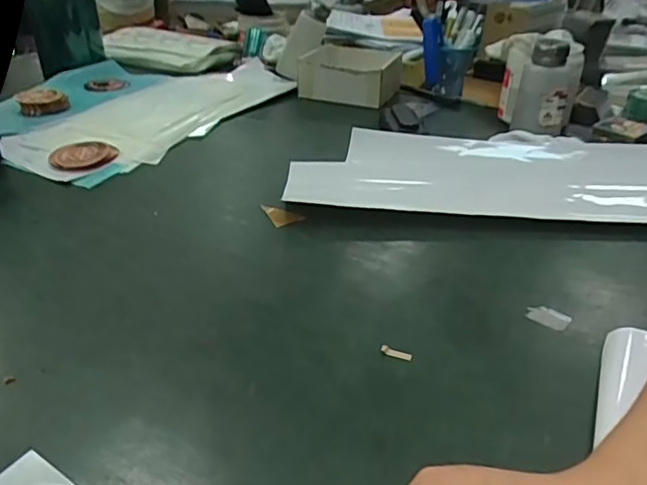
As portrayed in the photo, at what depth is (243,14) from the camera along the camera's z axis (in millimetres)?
1048

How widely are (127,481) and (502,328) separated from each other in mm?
274

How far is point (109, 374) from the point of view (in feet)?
1.195

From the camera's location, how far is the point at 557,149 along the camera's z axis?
25.12 inches

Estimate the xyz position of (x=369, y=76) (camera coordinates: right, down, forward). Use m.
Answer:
(0.067, -0.243, 0.803)

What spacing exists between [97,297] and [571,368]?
35.4 centimetres

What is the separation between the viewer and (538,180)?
60.1 centimetres

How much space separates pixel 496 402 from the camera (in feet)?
1.147

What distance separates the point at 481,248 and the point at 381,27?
65.2 cm

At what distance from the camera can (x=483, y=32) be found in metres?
0.890

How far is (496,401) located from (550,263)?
0.593ft

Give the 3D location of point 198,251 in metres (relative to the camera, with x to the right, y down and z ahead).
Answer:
(-0.111, 0.008, 0.489)

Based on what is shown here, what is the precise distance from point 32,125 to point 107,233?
0.303 m

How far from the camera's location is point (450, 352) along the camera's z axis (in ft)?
1.268

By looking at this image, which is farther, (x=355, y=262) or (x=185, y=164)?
(x=185, y=164)

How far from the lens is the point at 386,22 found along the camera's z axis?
1.071 metres

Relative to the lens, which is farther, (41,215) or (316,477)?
(41,215)

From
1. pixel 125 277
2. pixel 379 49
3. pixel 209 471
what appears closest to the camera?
pixel 209 471

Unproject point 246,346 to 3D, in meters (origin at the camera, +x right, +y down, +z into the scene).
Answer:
(-0.053, 0.072, 0.382)

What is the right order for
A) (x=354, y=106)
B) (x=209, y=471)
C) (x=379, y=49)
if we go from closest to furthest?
(x=209, y=471)
(x=354, y=106)
(x=379, y=49)

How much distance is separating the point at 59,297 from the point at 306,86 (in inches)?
20.95

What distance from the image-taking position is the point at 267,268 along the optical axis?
47.6cm
